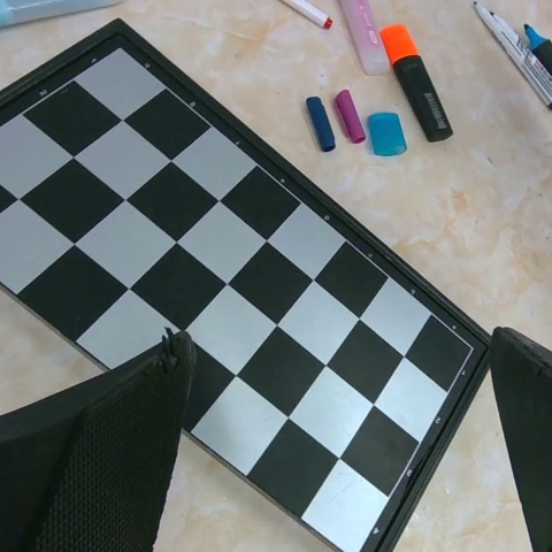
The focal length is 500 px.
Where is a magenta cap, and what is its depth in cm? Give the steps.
Location: (345, 102)
Endpoints: (339, 92), (359, 143)
Apparent size = sqrt((359 - 339)^2 + (143 - 92)^2) = 55 px
True size: about 4.3 cm
Distance from the camera = focal length * true size / apparent size = 500 * 4.3 / 55 = 39.1 cm
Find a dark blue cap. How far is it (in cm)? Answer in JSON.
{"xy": [314, 104], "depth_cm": 36.9}
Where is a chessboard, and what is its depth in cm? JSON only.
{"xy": [98, 184], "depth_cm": 26.6}
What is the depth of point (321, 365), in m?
0.28
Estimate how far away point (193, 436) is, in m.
0.24
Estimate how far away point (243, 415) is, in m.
0.26
